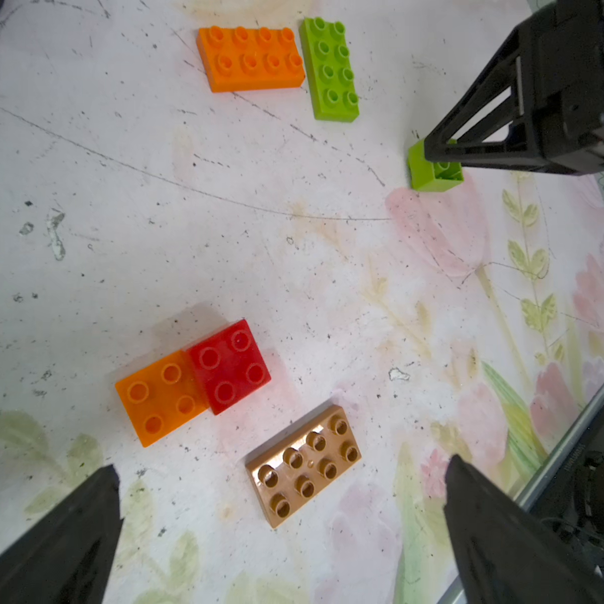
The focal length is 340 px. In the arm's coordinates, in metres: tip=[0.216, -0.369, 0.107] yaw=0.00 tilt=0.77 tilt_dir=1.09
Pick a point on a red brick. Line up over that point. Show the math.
Red brick: pixel (228, 366)
Spot straight below the gripper: (211, 429)
Error right in the picture ≈ 0.000 m
Error up in the picture ≈ 0.030 m
Picture right, in the arm's axes = (cos(yaw), sin(yaw)) = (cos(0.00), sin(0.00)) = (1.000, 0.000)
Picture up, in the arm's axes = (-sin(yaw), cos(yaw)) = (0.000, 1.000)
Move = error right · picture right + error up · picture up = 0.000 · (1.000, 0.000) + 0.030 · (0.000, 1.000) = (0.000, 0.030) m
New position = tip + move = (0.216, -0.369) + (0.000, 0.030) = (0.216, -0.339) m
Length of the move = √(0.000² + 0.030²) = 0.030 m
Already lined up (within 0.02 m)? 0.030 ≥ 0.02, so no
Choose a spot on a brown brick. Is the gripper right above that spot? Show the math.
Brown brick: pixel (309, 453)
Spot straight below the gripper: (211, 429)
Error right in the picture ≈ 0.055 m
Error up in the picture ≈ -0.015 m
Picture right, in the arm's axes = (cos(yaw), sin(yaw)) = (cos(0.00), sin(0.00)) = (1.000, 0.000)
Picture up, in the arm's axes = (-sin(yaw), cos(yaw)) = (0.000, 1.000)
Move = error right · picture right + error up · picture up = 0.055 · (1.000, 0.000) + (-0.015) · (0.000, 1.000) = (0.055, -0.015) m
New position = tip + move = (0.216, -0.369) + (0.055, -0.015) = (0.271, -0.384) m
Length of the move = √(0.055² + (-0.015)²) = 0.057 m
Lined up (within 0.02 m)? 0.057 ≥ 0.02, so no
